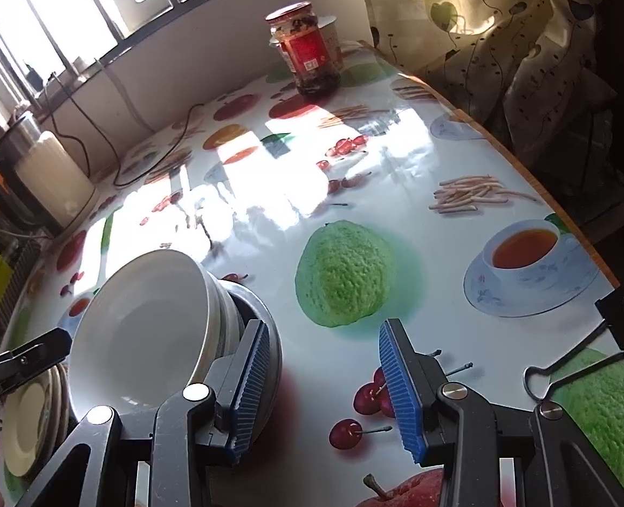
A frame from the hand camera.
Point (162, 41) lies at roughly 523 millimeters from the camera.
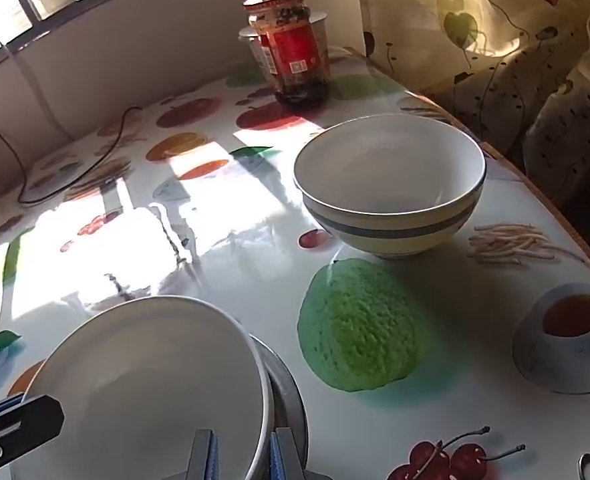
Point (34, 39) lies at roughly 522 millimeters from the camera.
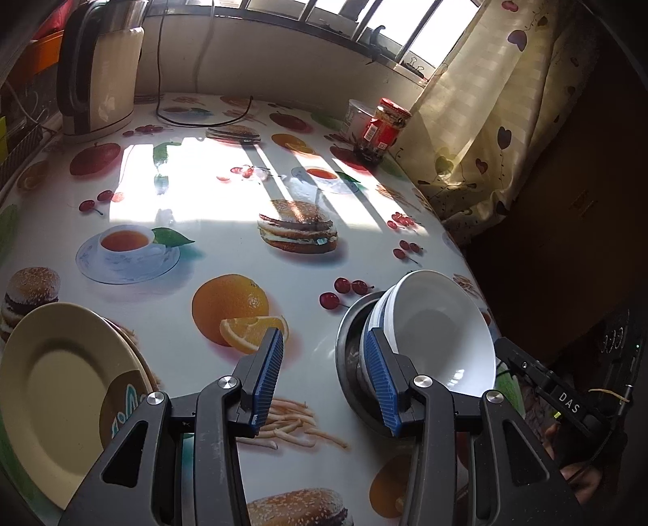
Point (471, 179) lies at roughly 584 millimeters from the camera.
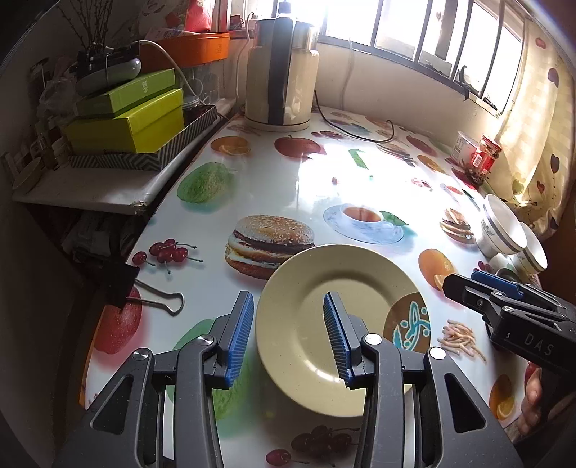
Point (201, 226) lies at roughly 243 millimeters from the camera.
